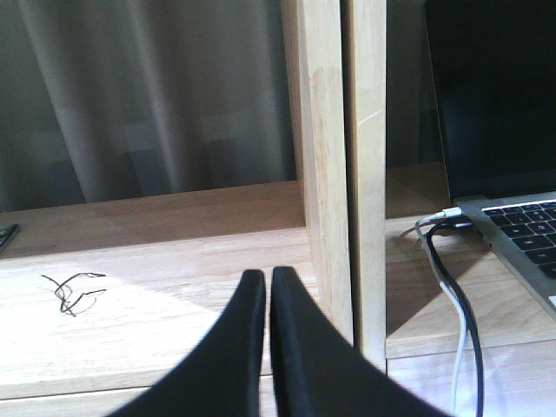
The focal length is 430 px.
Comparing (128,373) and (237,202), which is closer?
(128,373)

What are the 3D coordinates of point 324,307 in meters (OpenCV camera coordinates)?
(0.043, 0.088, 0.321)

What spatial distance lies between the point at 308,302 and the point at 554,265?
341 millimetres

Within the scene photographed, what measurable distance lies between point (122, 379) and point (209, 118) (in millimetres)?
392

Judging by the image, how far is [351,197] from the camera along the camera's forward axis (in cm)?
27.2

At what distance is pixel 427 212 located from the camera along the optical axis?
470 mm

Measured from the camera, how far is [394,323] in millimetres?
331

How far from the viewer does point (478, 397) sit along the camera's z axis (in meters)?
0.31

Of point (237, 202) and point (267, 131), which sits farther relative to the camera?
point (267, 131)

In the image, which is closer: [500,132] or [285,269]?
[285,269]

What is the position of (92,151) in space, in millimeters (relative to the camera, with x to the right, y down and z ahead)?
(-254, -56, 630)

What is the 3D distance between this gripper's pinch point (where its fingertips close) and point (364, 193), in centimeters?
15.6

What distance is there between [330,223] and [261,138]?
1.277 feet

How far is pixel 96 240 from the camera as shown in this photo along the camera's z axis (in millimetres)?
496

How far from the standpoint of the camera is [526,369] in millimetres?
331

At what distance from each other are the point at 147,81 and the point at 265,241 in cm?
29.6

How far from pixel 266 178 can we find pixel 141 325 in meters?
0.34

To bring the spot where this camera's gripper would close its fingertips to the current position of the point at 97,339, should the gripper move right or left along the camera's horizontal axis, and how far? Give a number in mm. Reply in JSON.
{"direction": "left", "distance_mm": 137}

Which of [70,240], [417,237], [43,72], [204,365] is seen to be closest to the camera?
[204,365]

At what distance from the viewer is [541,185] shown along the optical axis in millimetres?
461

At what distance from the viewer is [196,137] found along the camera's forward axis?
2.090ft

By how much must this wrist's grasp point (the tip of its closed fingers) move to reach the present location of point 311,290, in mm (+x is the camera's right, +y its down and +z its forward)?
(38, 56, 246)

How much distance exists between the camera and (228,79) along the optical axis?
604 millimetres

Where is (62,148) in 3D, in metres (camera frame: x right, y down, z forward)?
(-0.301, -0.061, 0.638)

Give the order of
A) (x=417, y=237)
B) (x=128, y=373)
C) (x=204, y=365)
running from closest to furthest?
(x=204, y=365) < (x=128, y=373) < (x=417, y=237)

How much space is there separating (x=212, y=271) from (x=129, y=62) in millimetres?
332

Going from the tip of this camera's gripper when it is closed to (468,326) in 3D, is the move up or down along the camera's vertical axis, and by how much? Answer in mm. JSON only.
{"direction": "down", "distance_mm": 69}
